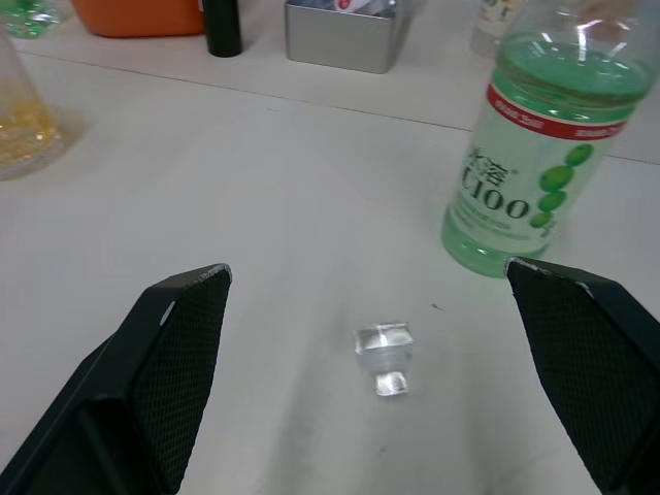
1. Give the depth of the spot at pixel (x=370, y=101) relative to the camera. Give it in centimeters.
Roughly 36.6cm
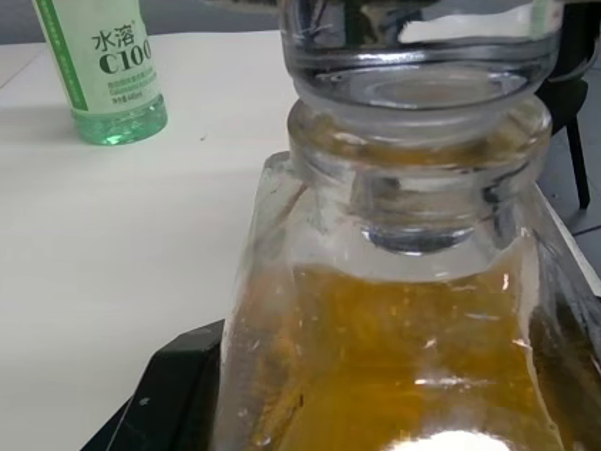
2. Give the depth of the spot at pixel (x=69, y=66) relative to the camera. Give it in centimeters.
Roughly 36.1cm
